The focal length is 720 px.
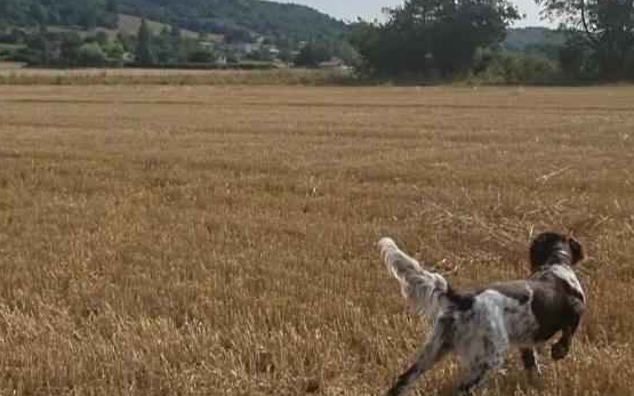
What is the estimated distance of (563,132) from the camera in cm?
1917

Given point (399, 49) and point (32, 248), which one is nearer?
point (32, 248)

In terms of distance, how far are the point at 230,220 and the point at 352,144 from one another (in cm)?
824

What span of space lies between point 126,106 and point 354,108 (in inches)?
410

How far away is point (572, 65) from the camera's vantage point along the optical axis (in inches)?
2555

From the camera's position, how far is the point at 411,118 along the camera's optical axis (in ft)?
82.3

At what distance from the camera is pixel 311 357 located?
16.6ft

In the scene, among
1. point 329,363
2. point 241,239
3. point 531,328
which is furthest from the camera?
point 241,239

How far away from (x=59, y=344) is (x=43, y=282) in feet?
5.68

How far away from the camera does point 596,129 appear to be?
19.8 metres

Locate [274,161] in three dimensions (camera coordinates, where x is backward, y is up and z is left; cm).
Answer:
(-1422, 71, 82)

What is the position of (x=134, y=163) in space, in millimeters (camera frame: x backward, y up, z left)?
(-14259, 664, 3520)

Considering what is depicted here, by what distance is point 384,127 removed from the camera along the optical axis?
21252 mm

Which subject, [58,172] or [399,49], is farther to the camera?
[399,49]

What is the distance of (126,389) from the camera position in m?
4.69

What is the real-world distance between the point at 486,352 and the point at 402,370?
0.95 meters

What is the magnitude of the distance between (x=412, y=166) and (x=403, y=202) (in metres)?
3.40

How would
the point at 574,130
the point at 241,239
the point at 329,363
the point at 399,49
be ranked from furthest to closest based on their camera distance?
the point at 399,49 → the point at 574,130 → the point at 241,239 → the point at 329,363

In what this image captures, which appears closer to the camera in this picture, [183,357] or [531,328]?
[531,328]

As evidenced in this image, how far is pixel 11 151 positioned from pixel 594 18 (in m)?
63.1

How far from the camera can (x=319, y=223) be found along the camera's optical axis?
29.8ft

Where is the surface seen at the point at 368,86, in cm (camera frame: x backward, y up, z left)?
(-6000, 931, -428)

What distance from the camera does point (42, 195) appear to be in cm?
1136
